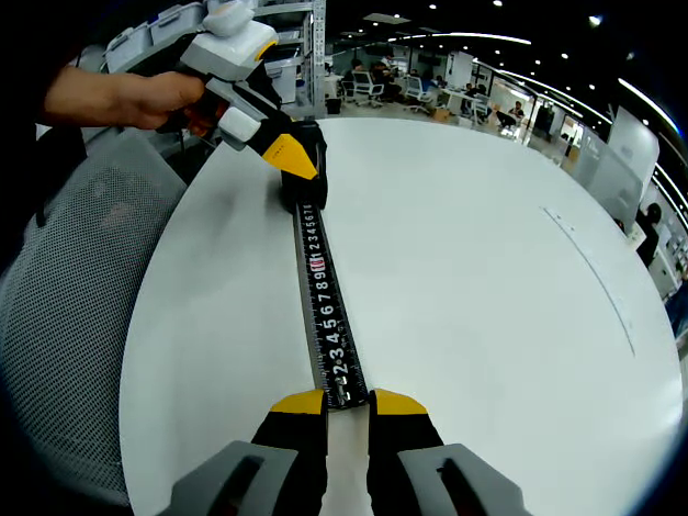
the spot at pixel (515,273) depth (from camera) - 18.6 centimeters.
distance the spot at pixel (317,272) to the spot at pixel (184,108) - 21.2 centimeters.
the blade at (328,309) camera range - 14.4 centimeters.
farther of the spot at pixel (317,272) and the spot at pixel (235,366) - The spot at pixel (317,272).
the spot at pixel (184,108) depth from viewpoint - 15.2 centimeters.
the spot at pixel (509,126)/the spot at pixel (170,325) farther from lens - The spot at pixel (509,126).
